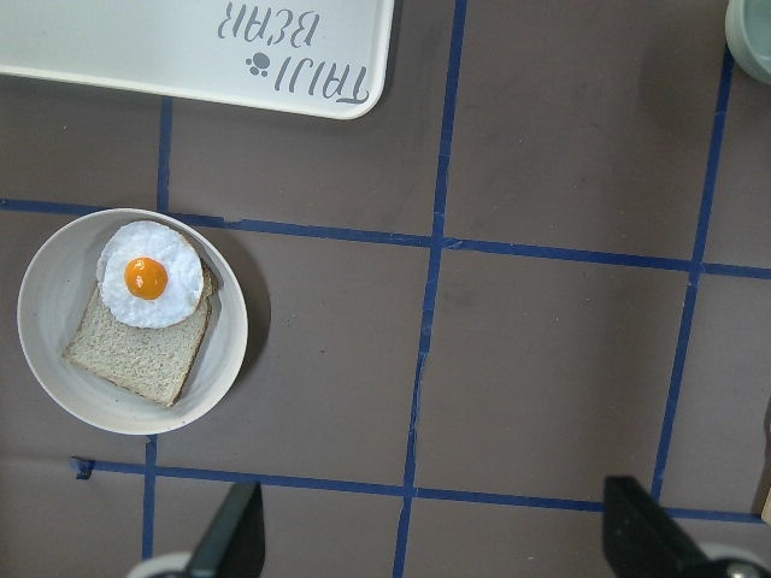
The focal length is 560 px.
Query: In this image, is the bread at [148, 361] less than 7 inches from the tips of the fingers?
Result: Nope.
